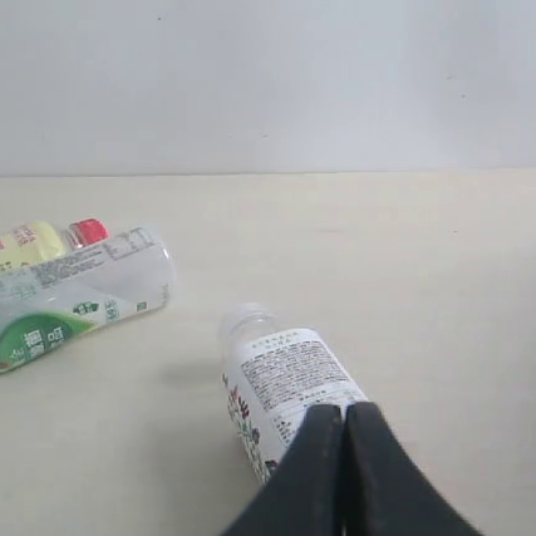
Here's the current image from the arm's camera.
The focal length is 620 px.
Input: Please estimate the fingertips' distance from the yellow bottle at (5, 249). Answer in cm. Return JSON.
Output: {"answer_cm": 41.5}
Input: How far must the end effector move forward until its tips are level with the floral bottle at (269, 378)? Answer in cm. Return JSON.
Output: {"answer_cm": 17.7}
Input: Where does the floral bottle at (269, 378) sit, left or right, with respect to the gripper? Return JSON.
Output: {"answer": "left"}
